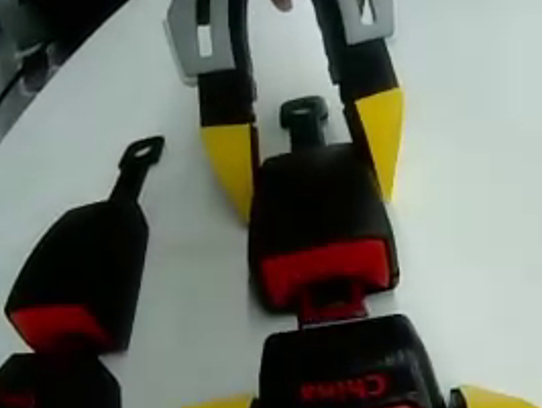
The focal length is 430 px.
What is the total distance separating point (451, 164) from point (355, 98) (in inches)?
2.65

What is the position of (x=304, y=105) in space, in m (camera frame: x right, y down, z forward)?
(0.019, -0.059, 0.251)

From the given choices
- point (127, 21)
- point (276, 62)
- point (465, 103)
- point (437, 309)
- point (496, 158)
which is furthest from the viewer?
point (127, 21)

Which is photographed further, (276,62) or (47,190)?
(276,62)

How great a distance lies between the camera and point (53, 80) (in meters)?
0.487

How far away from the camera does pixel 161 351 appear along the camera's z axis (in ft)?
0.515

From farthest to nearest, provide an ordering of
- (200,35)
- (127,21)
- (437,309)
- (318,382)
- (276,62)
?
(127,21), (276,62), (200,35), (437,309), (318,382)

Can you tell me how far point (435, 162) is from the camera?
0.675ft

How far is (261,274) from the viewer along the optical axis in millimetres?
149

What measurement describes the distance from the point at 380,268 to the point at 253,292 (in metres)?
0.053

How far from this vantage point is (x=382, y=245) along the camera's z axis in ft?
0.460

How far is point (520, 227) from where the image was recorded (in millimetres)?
161

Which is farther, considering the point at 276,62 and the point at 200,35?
the point at 276,62

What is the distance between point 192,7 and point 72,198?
0.502 feet

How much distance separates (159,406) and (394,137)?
14.1cm

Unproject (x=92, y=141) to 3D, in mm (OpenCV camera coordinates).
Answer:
(-139, -48, 312)

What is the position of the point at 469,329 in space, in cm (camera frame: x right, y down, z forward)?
(6.8, 4.4, 13.3)

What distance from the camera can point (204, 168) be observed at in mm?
245

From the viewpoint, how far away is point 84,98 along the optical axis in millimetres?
393

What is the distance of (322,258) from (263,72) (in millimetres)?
228

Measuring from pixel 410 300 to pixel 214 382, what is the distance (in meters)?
0.077

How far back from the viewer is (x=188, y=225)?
20.9 centimetres
